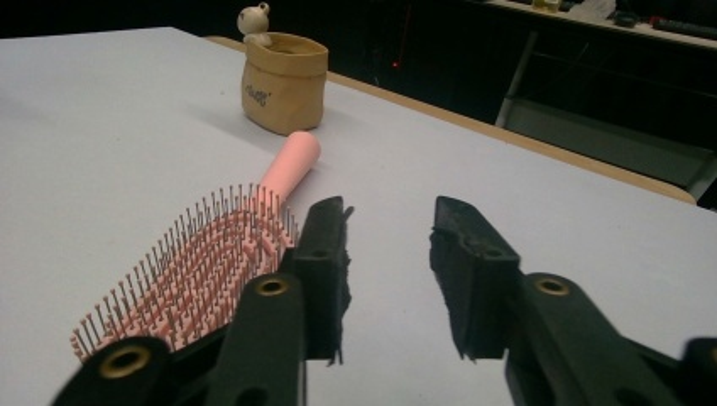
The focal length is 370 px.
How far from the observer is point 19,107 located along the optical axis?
1.080 feet

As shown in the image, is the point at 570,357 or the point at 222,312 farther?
the point at 222,312

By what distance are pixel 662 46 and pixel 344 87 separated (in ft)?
2.763

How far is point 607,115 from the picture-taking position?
147.0cm

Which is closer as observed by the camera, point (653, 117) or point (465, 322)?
point (465, 322)

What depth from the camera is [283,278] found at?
0.071m

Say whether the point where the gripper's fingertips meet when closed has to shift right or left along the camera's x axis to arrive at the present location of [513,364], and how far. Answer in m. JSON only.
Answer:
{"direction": "right", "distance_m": 0.021}

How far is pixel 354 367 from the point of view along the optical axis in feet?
0.551

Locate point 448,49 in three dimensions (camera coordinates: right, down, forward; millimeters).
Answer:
(415, -697, 1669)

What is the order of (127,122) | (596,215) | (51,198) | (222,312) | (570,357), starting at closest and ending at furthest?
(570,357), (222,312), (51,198), (596,215), (127,122)

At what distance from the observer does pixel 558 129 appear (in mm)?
1558

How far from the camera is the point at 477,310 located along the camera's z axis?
0.075 metres

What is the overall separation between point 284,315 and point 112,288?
0.561ft

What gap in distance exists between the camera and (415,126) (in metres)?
0.418

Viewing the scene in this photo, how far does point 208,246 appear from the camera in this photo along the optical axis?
0.657ft

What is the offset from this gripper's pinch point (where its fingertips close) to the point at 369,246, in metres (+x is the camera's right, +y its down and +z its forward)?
(-0.001, 0.021, 0.126)

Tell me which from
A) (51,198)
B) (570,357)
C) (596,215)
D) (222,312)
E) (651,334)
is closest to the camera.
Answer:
(570,357)

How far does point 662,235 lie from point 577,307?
1.032 ft

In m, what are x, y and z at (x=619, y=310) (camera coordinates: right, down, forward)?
(0.157, 0.065, 0.219)

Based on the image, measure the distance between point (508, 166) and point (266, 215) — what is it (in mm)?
255

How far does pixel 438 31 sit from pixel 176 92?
1.542 meters

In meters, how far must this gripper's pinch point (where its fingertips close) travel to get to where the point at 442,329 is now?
0.105

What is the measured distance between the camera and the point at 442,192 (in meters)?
0.306

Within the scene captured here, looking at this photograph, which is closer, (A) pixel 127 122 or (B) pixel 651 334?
(B) pixel 651 334

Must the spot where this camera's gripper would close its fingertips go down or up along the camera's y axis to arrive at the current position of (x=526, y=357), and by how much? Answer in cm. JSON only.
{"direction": "down", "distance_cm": 2.1}

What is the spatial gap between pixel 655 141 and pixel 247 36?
1.631 meters

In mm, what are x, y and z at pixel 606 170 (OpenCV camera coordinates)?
(295, -39, 433)
